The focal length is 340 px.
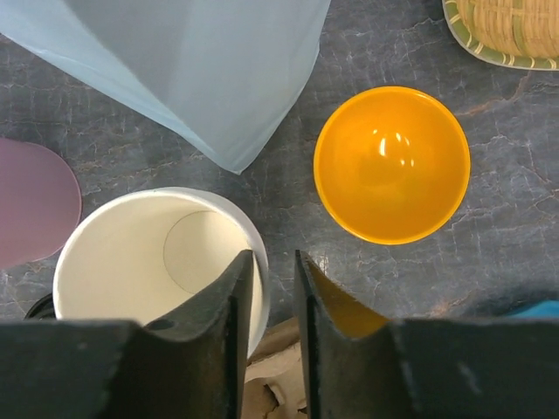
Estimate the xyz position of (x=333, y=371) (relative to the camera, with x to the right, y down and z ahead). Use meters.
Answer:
(0.010, 0.029, 0.061)

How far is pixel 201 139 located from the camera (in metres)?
0.138

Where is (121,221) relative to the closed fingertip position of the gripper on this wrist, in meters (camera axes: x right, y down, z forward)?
(-0.069, -0.016, 0.005)

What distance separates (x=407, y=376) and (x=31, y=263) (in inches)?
14.06

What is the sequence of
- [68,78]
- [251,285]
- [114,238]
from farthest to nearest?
[68,78], [114,238], [251,285]

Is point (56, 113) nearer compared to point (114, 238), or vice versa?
point (114, 238)

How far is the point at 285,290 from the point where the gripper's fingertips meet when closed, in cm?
16.2

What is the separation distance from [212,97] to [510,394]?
0.110m

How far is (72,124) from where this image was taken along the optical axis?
0.976 ft

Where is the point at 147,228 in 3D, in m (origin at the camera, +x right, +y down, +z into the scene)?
(-0.067, 0.009, 0.175)

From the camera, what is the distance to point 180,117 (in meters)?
0.106

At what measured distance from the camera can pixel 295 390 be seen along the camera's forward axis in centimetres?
28.8

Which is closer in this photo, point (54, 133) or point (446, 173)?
point (446, 173)

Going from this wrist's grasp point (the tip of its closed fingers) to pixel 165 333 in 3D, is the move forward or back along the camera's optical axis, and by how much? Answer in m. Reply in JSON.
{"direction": "back", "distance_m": 0.083}

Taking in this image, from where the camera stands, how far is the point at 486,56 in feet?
0.850

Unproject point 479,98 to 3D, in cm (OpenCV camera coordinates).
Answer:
(17.6, -9.8, 29.7)

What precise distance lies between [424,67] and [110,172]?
0.290 metres

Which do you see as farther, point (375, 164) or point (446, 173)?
point (375, 164)

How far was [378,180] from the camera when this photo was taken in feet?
0.914

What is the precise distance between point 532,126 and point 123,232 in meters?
0.338

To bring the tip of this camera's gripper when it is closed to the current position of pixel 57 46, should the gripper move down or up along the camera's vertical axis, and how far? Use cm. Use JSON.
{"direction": "up", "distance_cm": 5.8}

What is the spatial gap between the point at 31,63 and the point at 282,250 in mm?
274

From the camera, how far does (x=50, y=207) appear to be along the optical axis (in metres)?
0.261

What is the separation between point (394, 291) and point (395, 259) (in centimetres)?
2.8

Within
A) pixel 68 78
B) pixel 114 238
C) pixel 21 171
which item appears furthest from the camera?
pixel 68 78

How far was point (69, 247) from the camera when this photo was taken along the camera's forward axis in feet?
0.448

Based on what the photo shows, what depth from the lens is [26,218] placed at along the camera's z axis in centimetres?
23.8
